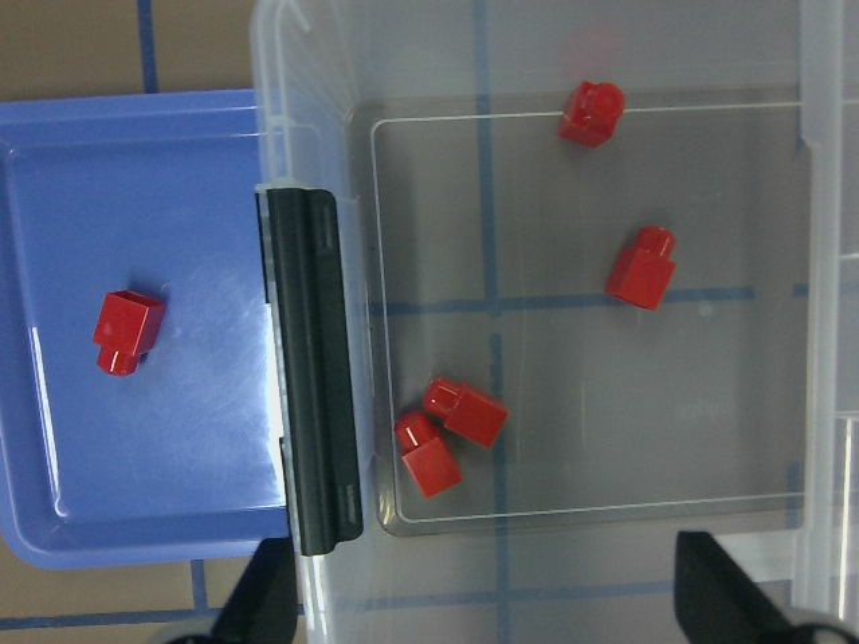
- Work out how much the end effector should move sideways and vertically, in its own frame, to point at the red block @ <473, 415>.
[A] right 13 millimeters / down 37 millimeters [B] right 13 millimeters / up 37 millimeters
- [A] right 13 millimeters / down 37 millimeters
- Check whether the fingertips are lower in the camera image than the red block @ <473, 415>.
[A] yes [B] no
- [A] yes
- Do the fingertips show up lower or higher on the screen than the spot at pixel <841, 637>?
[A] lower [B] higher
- [B] higher
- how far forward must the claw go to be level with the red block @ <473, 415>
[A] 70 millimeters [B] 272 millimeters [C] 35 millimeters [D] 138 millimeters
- [B] 272 millimeters
